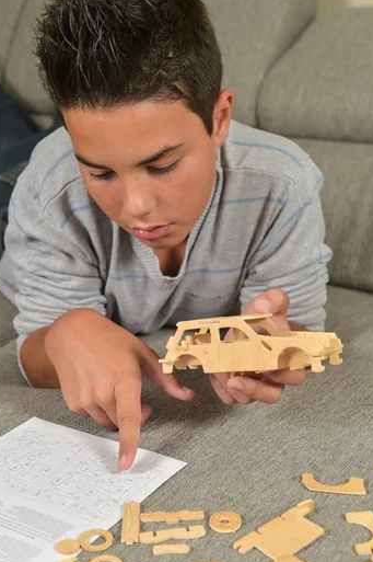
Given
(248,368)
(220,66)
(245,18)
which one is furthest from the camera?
(245,18)

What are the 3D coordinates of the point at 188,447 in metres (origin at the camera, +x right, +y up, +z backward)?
(0.00, -0.22, -0.93)

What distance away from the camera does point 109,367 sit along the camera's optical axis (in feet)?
3.15

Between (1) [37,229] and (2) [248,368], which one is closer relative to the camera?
(2) [248,368]

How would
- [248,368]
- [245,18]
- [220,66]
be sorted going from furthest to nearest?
1. [245,18]
2. [220,66]
3. [248,368]

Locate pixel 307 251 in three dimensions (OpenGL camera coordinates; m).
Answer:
(0.21, 0.05, -1.25)

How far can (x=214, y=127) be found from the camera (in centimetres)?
110

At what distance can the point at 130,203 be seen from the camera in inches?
37.6

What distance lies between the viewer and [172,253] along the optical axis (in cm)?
130

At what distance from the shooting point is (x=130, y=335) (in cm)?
103

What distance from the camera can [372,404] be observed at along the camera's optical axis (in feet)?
3.39

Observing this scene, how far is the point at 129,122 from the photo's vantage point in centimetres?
92

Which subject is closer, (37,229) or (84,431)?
(84,431)

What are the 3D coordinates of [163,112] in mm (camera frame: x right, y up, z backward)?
(-30, 223, -946)

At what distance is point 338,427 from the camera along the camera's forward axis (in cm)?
97

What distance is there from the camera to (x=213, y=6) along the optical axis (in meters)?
1.95

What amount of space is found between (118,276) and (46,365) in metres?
0.23

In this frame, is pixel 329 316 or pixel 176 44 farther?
pixel 329 316

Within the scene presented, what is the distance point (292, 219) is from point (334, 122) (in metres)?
0.58

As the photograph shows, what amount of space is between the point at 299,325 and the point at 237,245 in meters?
0.18

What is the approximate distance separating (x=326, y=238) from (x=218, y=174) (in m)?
0.51

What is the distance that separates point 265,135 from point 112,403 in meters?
0.61

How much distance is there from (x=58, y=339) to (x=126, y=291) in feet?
0.89
